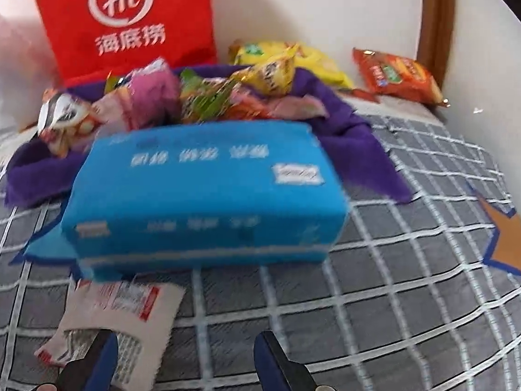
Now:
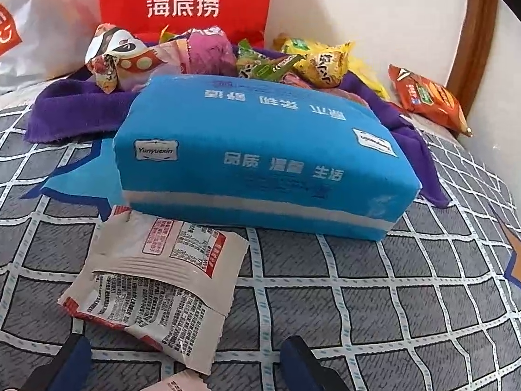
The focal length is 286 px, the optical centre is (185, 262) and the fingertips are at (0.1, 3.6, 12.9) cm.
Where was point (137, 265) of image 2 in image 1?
[91, 320]
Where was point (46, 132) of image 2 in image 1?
[20, 198]
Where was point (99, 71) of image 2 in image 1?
[50, 140]
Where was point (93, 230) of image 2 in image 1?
[67, 289]
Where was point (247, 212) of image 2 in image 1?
[186, 259]
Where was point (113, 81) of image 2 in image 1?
[64, 148]
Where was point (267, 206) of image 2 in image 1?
[203, 253]
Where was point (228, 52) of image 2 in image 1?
[170, 88]
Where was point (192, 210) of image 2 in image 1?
[141, 264]
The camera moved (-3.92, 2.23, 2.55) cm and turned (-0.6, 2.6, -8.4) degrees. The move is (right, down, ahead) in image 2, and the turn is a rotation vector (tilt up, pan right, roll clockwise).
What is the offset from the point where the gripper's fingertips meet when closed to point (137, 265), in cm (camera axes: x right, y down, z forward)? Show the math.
In image 1: (91, 320)
Lens distortion: too large to triangulate
Estimated depth ≈ 11.7 cm
Right of the camera = (x - centre x) × depth / focal length = (137 - 185) × 11.7 / 286 = -2.0 cm
Down from the camera = (y - centre y) × depth / focal length = (265 - 262) × 11.7 / 286 = 0.1 cm
Offset = (right, down, depth) - fingertips = (-2.0, 0.1, 11.7) - (0.1, 3.6, 12.9) = (-2.1, -3.5, -1.2) cm
Between the fingers? no
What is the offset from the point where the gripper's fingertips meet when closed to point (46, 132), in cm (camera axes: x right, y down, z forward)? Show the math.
In image 1: (20, 198)
Lens distortion: too large to triangulate
Estimated depth ≈ 19.7 cm
Right of the camera ≈ -11.4 cm
Down from the camera ≈ -10.7 cm
Offset = (right, down, depth) - fingertips = (-11.4, -10.7, 19.7) - (0.1, 3.6, 12.9) = (-11.5, -14.3, 6.8) cm
Between the fingers? no
